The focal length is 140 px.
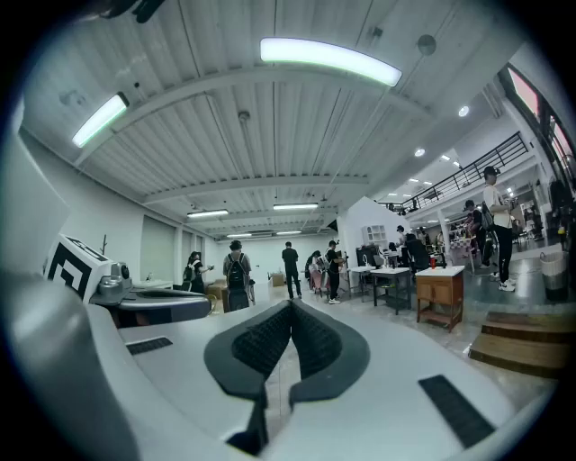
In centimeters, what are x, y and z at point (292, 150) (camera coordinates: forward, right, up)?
(195.9, 2.4, 126.8)

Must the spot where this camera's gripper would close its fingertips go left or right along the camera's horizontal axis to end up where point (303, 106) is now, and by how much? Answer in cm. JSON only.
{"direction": "right", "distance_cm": 15.9}

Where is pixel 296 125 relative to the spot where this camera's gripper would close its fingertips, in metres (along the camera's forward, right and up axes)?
(1.401, 0.085, 1.429)

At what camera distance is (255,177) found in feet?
8.348

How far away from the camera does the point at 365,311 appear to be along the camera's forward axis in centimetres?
238.9

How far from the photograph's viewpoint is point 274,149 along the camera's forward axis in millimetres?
1906

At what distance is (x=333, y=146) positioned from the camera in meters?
1.945

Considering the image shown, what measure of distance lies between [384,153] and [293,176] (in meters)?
1.874

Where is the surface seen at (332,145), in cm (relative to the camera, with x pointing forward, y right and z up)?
(192.4, 67.5, 138.1)

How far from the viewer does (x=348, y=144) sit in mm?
1908

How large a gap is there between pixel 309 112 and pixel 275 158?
3.033ft

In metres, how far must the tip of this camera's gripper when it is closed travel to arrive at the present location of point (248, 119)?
1.946

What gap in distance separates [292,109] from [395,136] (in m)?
1.798

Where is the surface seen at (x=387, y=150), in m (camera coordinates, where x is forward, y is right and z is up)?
(2.025, 1.829, 1.521)

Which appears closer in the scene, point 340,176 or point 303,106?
point 303,106

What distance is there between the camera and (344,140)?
1836mm

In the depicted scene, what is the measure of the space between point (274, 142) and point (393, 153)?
7.496 ft

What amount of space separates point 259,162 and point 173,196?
6.742 ft

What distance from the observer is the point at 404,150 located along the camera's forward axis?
1936 mm

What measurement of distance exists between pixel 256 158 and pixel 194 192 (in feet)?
4.984

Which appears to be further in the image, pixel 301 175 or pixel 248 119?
pixel 301 175

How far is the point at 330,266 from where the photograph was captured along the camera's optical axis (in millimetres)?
3527

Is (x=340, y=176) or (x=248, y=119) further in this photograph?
(x=340, y=176)

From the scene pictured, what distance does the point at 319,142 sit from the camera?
184.2cm
